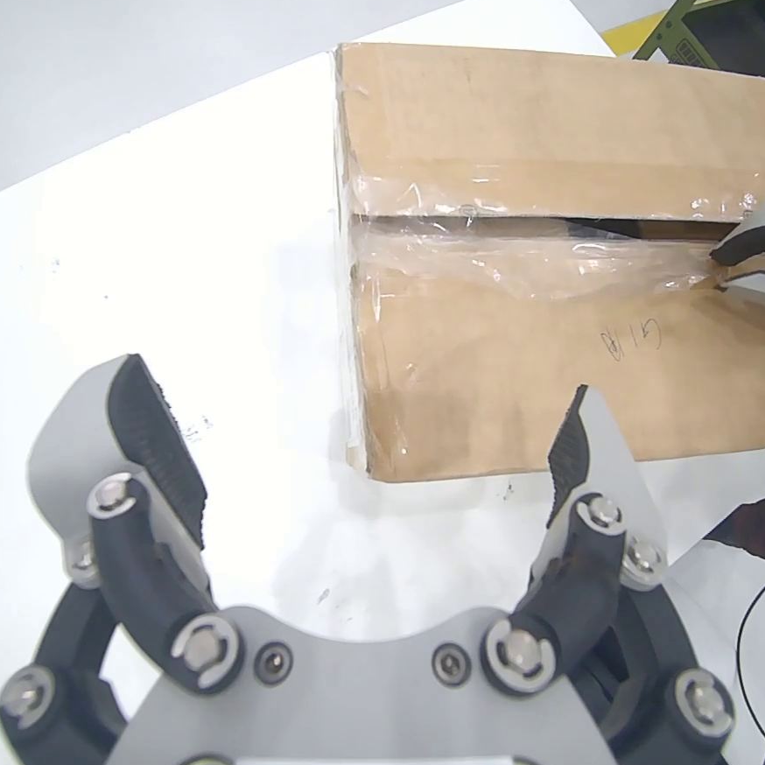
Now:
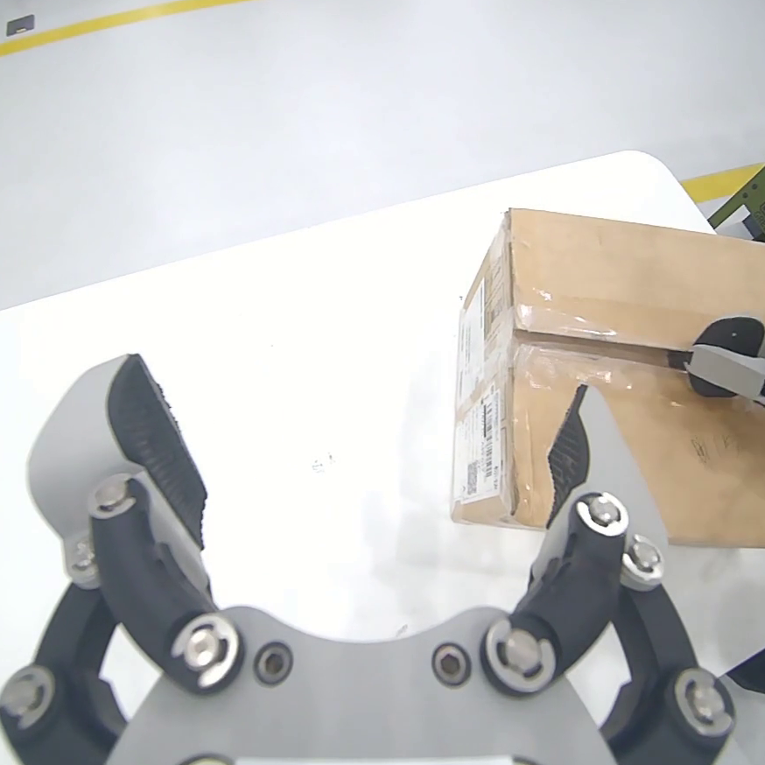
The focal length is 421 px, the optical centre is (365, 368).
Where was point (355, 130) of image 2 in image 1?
[219, 9]
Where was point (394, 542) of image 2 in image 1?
[286, 500]
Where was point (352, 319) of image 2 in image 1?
[195, 241]
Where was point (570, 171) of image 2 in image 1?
[451, 12]
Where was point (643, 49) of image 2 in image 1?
out of view
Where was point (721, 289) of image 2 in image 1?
[630, 127]
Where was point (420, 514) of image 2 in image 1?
[312, 462]
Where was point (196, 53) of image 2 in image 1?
out of view
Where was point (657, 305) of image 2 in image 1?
[548, 157]
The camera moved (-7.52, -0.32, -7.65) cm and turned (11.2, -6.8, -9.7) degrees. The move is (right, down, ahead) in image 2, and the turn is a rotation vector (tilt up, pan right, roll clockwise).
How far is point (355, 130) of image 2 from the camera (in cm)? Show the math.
In image 1: (219, 9)
Lens distortion: too large to triangulate
Depth: about 139.6 cm
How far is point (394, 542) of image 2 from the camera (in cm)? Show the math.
In image 1: (286, 500)
Lens distortion: small
With the camera's turn undone = (286, 500) rotated by (-11.2, 6.8, 9.7) degrees = (303, 581)
Disparity in x = 303 - 394 = -91 px
Pixels from centre = 303 - 365 = -62 px
Depth = (focal length * move right - pixels from centre * move ahead) / disparity = (421 * (-7.52) - (-62) * (-7.65)) / (-91) = (-3165.92 - 474.3) / (-91) = -3640.22 / (-91) = 40.0 cm
